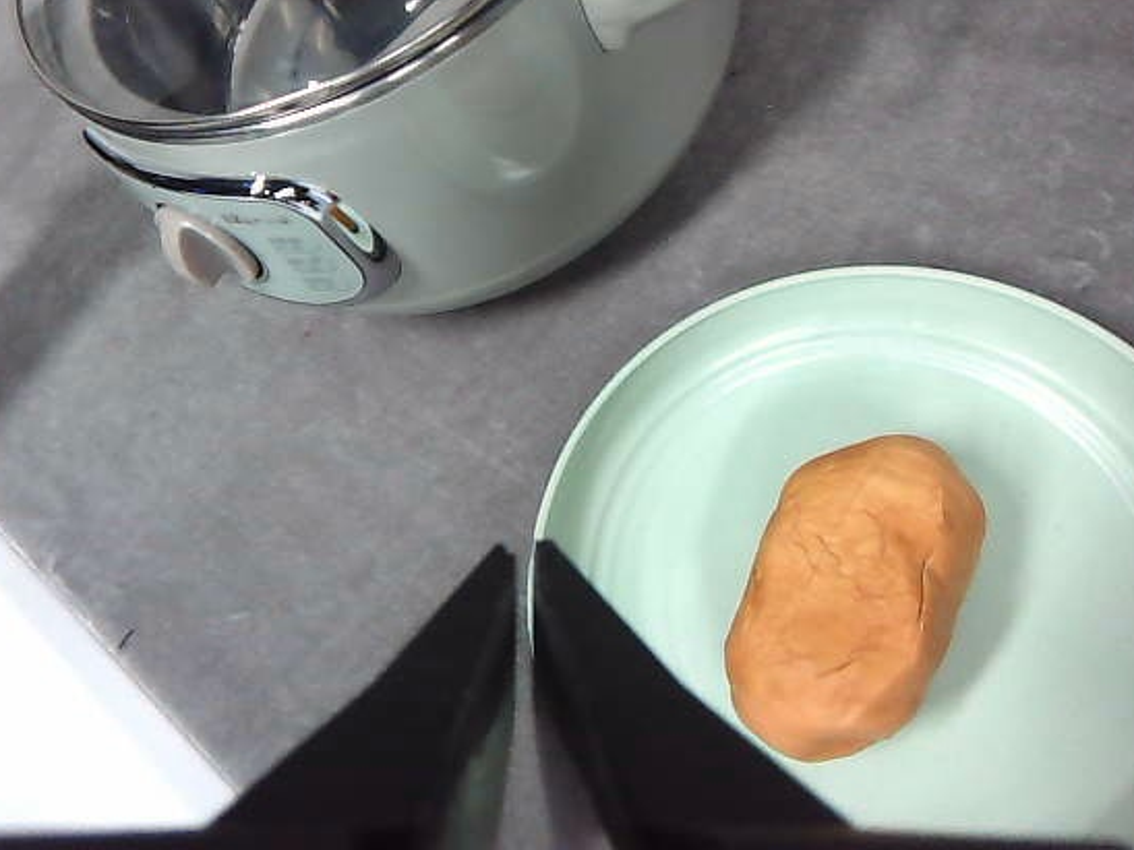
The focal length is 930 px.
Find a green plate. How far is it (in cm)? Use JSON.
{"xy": [1033, 737], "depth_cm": 25.3}
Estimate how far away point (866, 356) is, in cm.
30.8
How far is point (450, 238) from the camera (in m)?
0.310
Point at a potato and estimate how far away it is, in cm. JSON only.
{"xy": [872, 538], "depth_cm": 23.7}
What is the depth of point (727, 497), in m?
0.308
